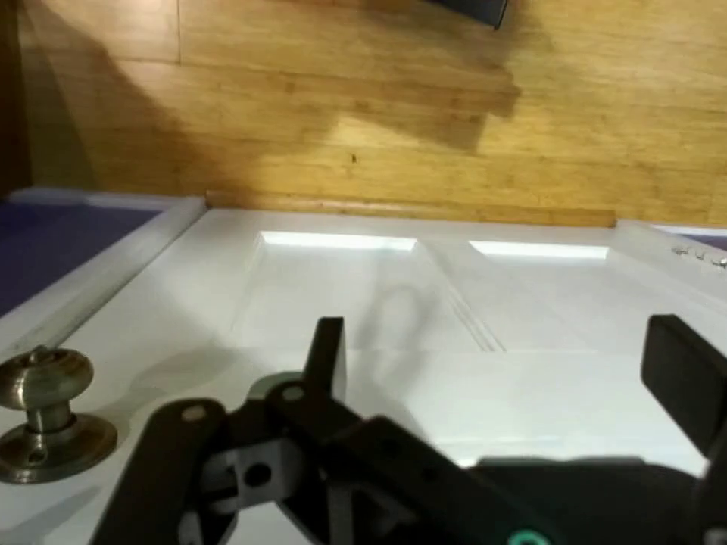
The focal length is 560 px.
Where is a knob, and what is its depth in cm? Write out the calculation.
Position in the image: (51, 418)
Endpoints: (16, 355), (61, 478)
Size in the image = √((61 − 16)² + (478 − 355)²) = 131 px
Real size ≈ 7.5 cm
Distance = focal length × real size ÷ size in the image = 560 × 7.5 ÷ 131 = 32.1 cm
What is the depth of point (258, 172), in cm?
119.2
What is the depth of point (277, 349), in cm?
50.6
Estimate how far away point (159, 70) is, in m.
1.113
